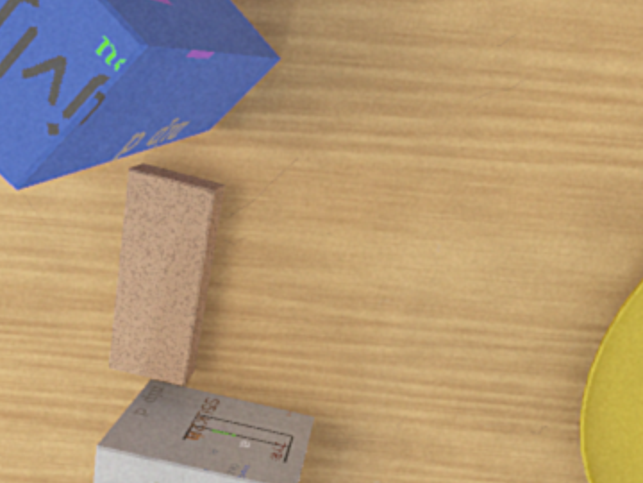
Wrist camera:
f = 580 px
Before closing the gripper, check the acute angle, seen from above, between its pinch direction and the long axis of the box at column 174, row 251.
around 76°
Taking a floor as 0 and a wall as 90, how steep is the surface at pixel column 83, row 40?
around 0°
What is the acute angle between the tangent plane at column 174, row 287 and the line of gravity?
around 90°
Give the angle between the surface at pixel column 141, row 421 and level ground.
around 90°
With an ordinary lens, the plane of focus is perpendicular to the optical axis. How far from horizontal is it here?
around 18°
